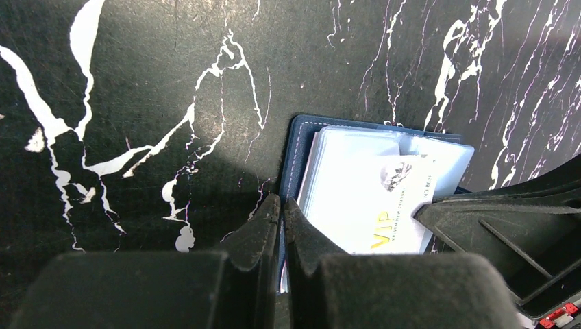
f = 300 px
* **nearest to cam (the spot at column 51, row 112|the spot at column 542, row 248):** The spot at column 51, row 112.
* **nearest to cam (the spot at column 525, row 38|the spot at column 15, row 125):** The spot at column 15, row 125.
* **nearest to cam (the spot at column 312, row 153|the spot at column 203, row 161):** The spot at column 203, row 161.
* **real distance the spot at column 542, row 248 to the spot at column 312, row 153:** 156 mm.
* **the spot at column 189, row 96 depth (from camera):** 110 mm.
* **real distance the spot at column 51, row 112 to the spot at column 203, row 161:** 52 mm.
